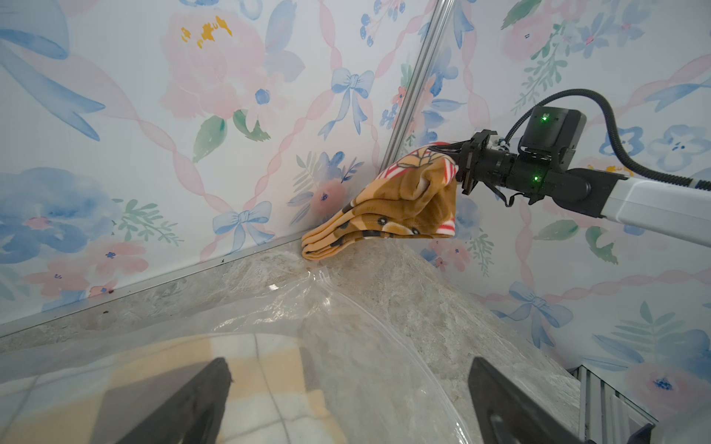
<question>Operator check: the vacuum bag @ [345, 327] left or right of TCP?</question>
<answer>Looks like left.</answer>
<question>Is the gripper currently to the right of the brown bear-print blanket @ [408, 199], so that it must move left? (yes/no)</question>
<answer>no</answer>
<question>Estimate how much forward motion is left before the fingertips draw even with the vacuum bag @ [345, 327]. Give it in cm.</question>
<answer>31.2 cm.</answer>
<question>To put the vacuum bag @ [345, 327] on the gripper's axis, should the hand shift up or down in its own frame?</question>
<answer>In gripper coordinates, pointing straight at the vacuum bag @ [345, 327] requires the gripper to move down.</answer>
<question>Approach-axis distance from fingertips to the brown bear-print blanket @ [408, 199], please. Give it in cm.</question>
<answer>Close to 34.3 cm.</answer>
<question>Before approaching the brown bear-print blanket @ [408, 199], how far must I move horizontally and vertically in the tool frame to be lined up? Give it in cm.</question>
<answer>It's 10.1 cm to the right and 6.8 cm down.</answer>
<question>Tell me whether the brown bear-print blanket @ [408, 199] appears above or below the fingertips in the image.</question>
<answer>The brown bear-print blanket @ [408, 199] appears above the fingertips in the image.</answer>
